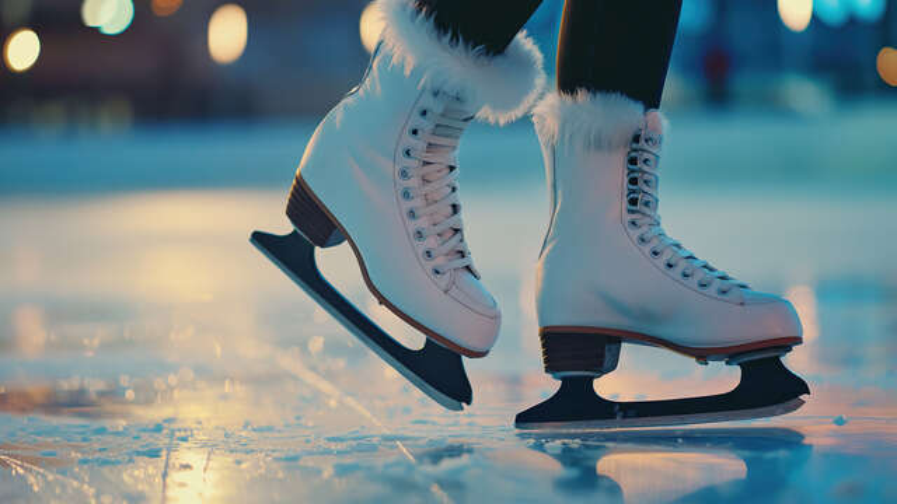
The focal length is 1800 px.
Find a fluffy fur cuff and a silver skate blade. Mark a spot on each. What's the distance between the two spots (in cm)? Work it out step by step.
Fluffy fur cuff: at (590, 119), depth ≈ 171.6 cm
Silver skate blade: at (652, 413), depth ≈ 168.8 cm
Offset across the image ≈ 28.3 cm
Depth offset = 171.6 − 168.8 = 2.8 cm
Total distance = √(offset across the image² + depth offset²) = √(28.3² + 2.8²) = 28.4 cm
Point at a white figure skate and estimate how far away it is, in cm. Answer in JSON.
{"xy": [639, 282], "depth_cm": 172.1}
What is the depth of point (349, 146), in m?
1.781
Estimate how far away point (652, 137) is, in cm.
172.5
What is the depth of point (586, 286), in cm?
172.8
